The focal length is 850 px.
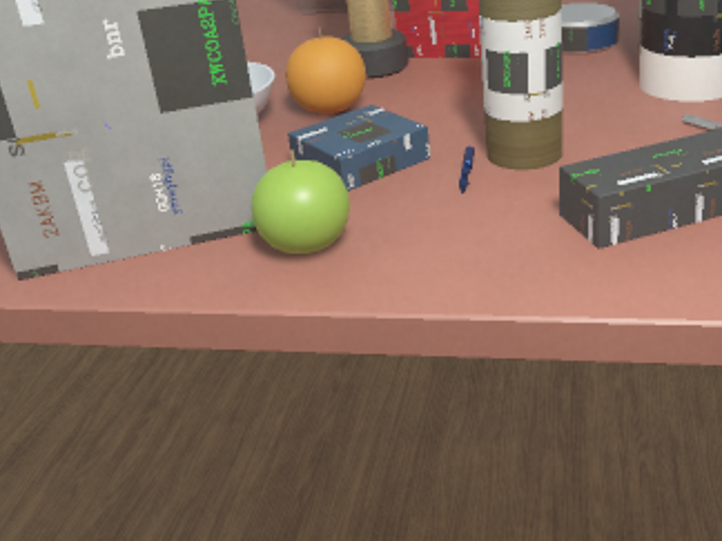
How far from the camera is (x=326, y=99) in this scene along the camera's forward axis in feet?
2.46

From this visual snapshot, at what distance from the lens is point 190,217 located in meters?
0.58

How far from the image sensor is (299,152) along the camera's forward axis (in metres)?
0.67

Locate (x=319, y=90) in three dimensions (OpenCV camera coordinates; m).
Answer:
(-0.037, -0.160, 0.745)

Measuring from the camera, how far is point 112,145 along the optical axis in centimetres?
54.5

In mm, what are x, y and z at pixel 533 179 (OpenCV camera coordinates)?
(128, -68, 618)

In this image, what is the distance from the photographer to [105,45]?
514mm

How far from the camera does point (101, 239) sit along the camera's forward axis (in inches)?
22.61

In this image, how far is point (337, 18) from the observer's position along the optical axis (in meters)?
1.08

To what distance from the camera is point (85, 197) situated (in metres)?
0.56

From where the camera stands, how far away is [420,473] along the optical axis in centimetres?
150.2

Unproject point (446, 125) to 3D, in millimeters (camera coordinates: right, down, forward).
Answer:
(75, -126, 726)
